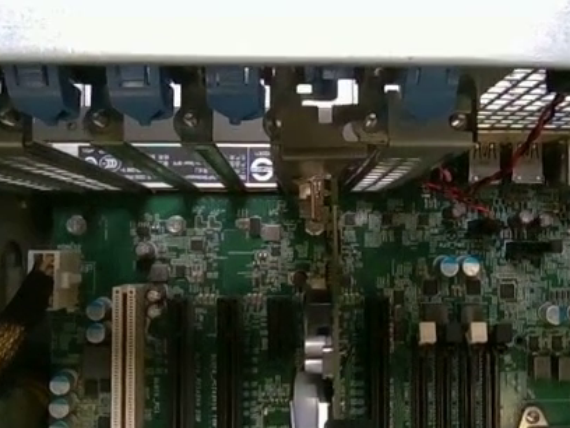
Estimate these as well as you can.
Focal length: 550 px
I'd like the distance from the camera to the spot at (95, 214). 9 in
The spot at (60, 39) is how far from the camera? 3 in
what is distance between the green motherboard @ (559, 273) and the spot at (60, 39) 9 in
